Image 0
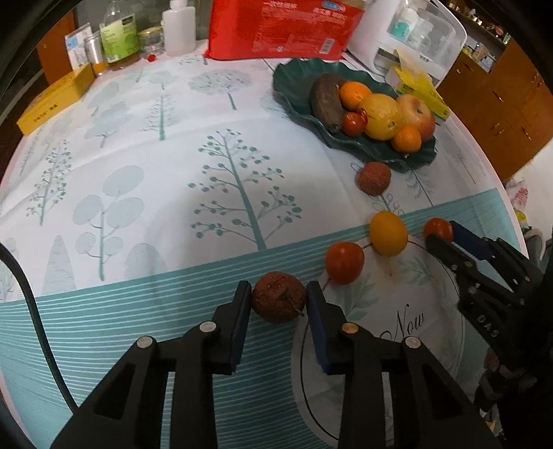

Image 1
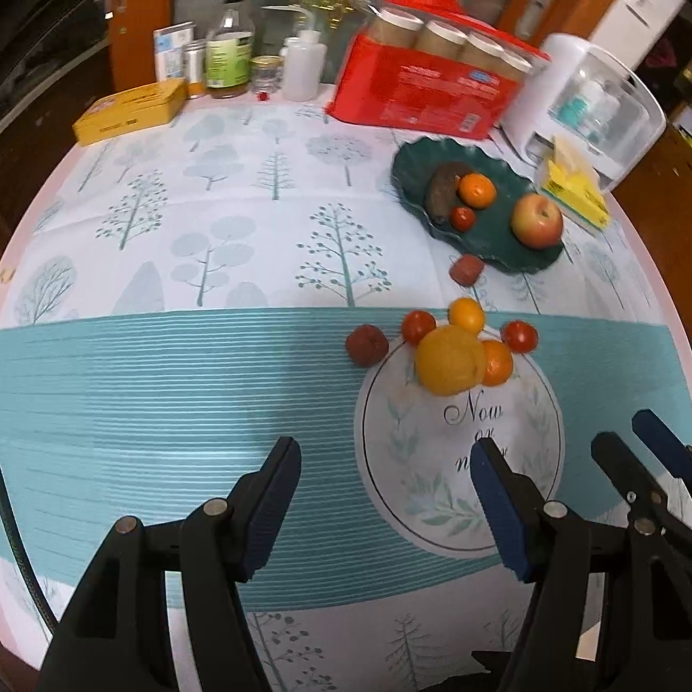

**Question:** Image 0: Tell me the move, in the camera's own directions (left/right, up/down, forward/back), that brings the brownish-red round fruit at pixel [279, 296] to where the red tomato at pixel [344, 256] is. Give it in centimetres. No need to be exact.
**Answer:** right 4 centimetres, then up 2 centimetres, then forward 3 centimetres

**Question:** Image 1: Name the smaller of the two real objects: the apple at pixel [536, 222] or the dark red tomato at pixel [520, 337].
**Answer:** the dark red tomato

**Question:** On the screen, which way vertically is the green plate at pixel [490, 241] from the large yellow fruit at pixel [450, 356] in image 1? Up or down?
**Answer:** up

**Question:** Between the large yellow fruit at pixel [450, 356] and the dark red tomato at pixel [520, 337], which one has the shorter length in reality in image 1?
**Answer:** the dark red tomato

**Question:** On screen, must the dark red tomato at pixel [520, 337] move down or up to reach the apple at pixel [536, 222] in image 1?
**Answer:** up

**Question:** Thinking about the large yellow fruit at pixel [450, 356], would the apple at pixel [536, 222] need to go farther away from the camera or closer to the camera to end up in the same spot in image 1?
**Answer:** closer

